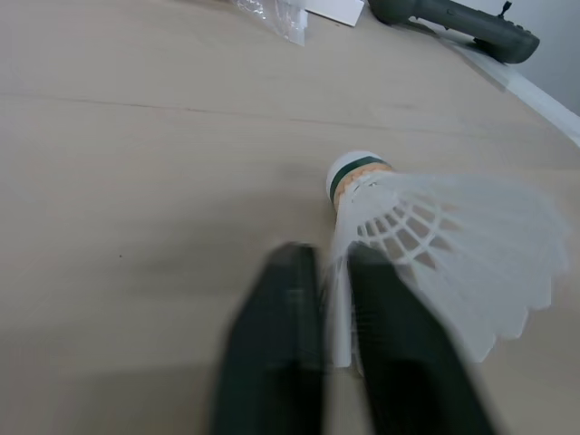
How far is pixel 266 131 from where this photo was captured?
0.163 metres

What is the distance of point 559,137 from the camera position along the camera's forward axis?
30.3cm

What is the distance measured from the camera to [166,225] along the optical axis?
110 millimetres

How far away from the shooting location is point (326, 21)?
1.043 feet

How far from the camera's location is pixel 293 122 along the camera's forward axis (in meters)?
0.176

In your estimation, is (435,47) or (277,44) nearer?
(277,44)

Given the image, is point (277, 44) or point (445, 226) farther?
point (277, 44)

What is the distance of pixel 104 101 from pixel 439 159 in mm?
171

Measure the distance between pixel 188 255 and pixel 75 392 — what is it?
0.141 ft

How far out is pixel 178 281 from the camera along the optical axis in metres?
0.098

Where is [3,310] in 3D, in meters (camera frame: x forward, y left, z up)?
(0.080, 0.066, -0.021)

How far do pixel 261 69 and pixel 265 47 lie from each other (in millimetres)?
33

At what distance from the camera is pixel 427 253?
0.432 ft

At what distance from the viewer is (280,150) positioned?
0.155 m

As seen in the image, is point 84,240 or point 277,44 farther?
point 277,44

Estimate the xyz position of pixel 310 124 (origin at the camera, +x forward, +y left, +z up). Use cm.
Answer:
(18.0, -0.9, 4.8)
